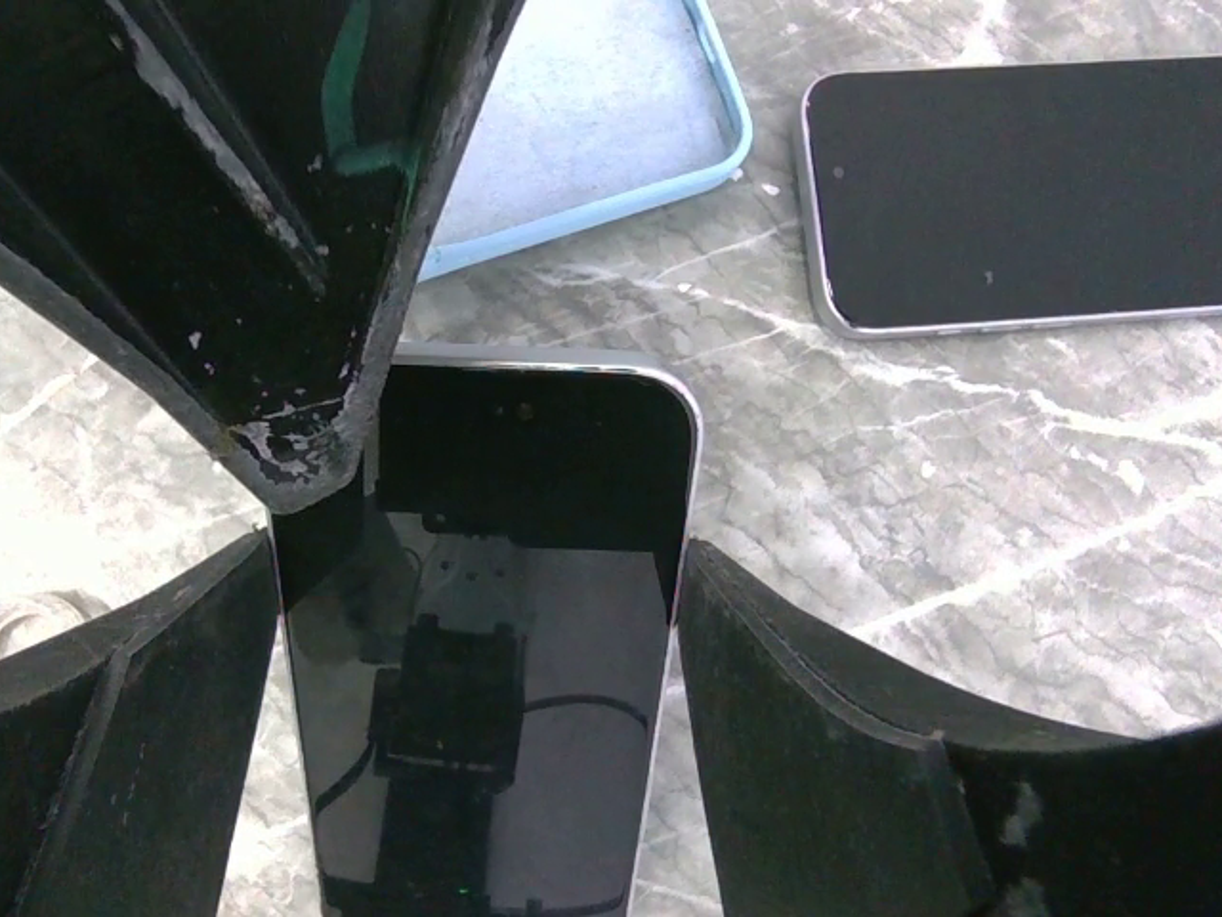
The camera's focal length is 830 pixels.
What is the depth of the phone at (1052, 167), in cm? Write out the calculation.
Physical span ≈ 7.1 cm
Edge pixels: (1048, 66), (1060, 323)
Apparent span = √((1060 - 1048)² + (323 - 66)²) = 257 px
Distance = focal length × physical span / apparent span = 830 × 7.1 / 257 = 22.9 cm
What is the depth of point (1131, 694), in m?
0.21
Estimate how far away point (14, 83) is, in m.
0.07
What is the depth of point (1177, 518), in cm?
21.7
